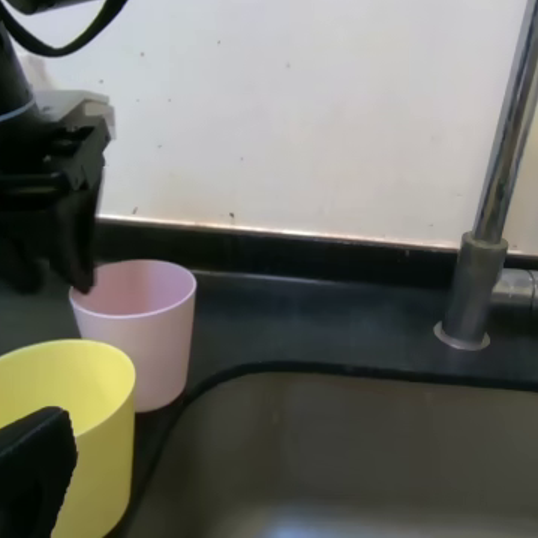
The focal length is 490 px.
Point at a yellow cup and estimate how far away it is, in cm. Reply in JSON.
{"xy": [71, 373], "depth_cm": 26.0}
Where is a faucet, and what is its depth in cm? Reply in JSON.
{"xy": [487, 285], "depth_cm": 40.2}
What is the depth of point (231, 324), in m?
0.425
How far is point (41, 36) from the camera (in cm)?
42.4
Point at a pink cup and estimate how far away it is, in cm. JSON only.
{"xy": [152, 315], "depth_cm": 28.6}
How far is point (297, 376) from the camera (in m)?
0.381
